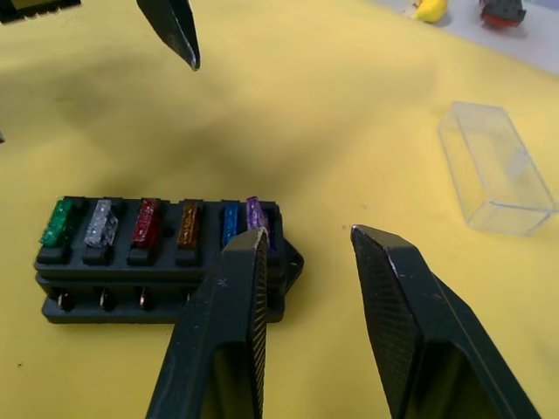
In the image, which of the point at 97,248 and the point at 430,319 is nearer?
the point at 430,319

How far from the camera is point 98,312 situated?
0.438 ft

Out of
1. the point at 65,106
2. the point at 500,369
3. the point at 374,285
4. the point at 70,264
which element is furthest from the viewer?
the point at 65,106

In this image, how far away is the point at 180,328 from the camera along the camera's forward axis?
2.37 inches

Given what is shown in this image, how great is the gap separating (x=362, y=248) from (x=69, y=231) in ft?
0.36

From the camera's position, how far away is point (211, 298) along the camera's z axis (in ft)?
0.21

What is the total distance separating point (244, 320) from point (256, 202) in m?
0.09

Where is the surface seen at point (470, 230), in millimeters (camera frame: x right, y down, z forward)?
(112, 15, 200)

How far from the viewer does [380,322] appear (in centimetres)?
7.7

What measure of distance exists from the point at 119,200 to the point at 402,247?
11.5cm

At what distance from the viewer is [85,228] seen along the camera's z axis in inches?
5.31

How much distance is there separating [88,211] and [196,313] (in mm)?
102

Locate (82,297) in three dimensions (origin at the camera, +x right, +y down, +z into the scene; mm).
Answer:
(-77, 36, 132)

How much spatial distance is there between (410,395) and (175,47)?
0.490 ft

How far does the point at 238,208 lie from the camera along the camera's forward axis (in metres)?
0.14

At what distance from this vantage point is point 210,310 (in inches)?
2.46

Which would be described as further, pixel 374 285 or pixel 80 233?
pixel 80 233

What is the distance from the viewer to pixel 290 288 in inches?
6.08

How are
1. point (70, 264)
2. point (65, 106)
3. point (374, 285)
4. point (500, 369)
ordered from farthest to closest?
point (65, 106), point (70, 264), point (374, 285), point (500, 369)

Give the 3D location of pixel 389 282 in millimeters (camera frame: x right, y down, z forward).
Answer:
(23, 16, 71)

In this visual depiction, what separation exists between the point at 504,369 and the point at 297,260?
10.5cm

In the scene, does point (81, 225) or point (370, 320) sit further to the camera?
point (81, 225)

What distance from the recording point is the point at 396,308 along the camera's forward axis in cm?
6.6
